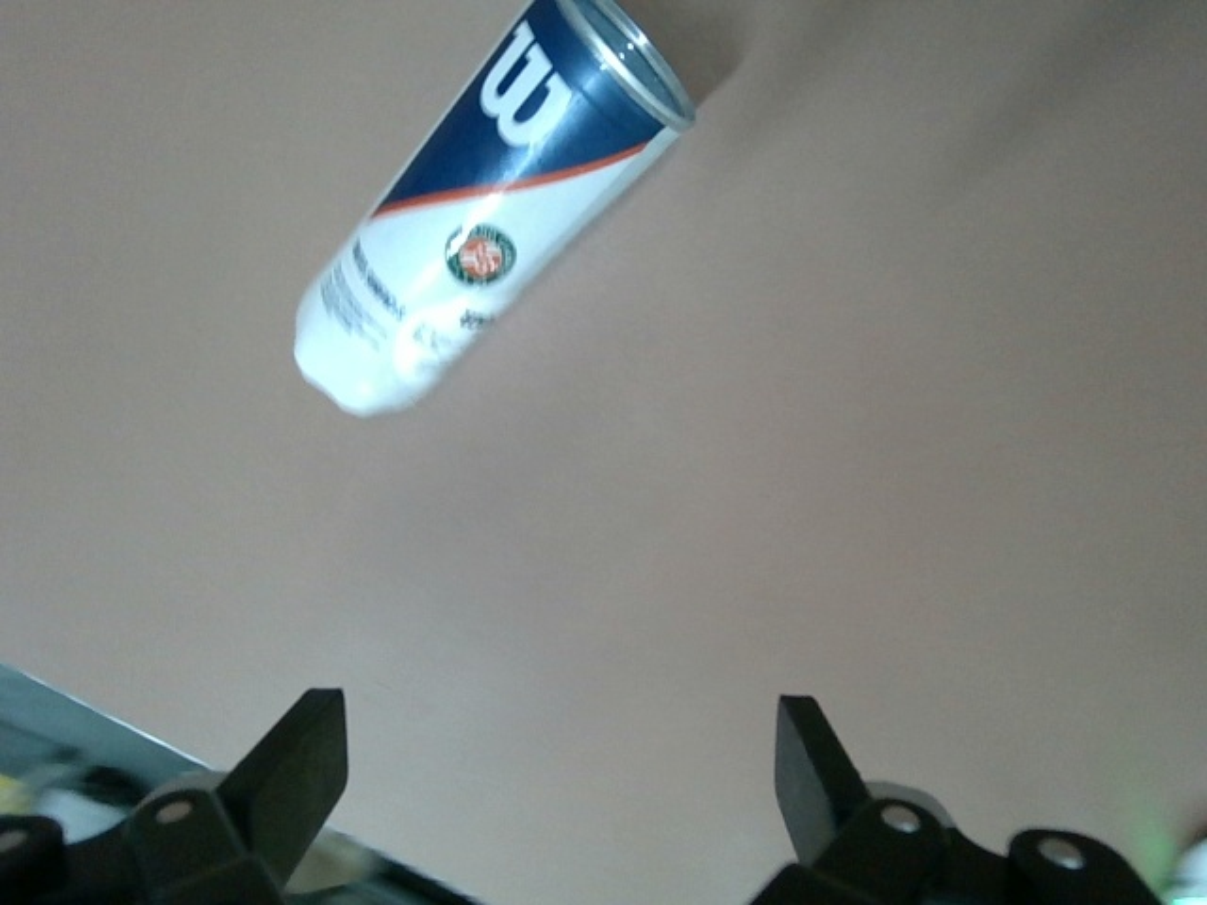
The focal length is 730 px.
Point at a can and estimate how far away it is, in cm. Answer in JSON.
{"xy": [576, 104], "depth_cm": 25.9}
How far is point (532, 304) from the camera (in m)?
0.38
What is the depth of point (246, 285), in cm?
40.6
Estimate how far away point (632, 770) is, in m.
0.61
